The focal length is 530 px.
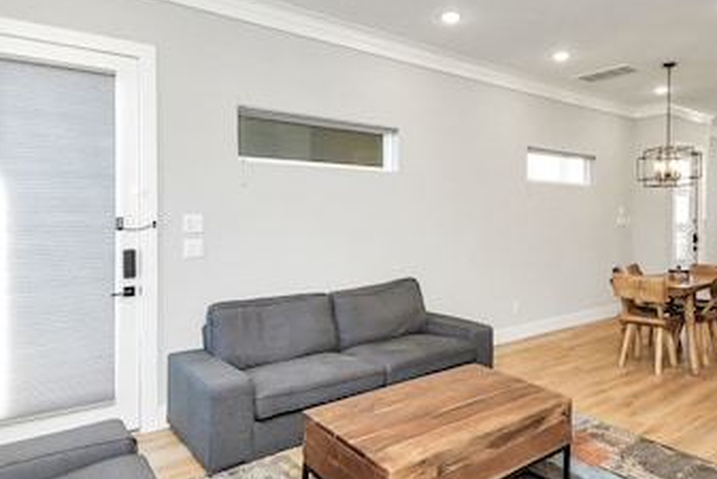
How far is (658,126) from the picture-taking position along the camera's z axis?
21.4ft

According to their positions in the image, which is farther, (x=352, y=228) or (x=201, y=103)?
(x=352, y=228)

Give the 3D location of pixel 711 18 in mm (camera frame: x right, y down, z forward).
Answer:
(2681, -1679, 3504)

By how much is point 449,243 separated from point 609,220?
2831 mm

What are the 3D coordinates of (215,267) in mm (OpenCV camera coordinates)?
(-914, 169, 3793)

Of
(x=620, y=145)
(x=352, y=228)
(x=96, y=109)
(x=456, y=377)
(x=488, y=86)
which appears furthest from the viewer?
(x=620, y=145)

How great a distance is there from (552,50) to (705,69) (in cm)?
176

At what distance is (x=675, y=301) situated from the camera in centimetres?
445

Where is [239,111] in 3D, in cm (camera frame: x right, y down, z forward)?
(-80, -92, 386)

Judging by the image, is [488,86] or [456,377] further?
[488,86]

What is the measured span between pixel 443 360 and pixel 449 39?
2678mm

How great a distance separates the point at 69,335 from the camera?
11.2 feet

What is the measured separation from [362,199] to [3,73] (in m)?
2.39

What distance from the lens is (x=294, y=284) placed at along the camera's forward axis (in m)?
4.10

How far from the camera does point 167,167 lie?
358 centimetres

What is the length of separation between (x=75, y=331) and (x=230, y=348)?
862 millimetres

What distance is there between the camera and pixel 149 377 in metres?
3.60

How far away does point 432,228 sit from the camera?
15.9 feet

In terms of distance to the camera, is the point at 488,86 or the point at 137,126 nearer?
the point at 137,126

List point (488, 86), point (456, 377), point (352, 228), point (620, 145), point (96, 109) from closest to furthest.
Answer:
point (456, 377) → point (96, 109) → point (352, 228) → point (488, 86) → point (620, 145)

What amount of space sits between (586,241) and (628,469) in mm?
3914

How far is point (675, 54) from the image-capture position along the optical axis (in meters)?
4.35

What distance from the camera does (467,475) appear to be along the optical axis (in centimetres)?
216
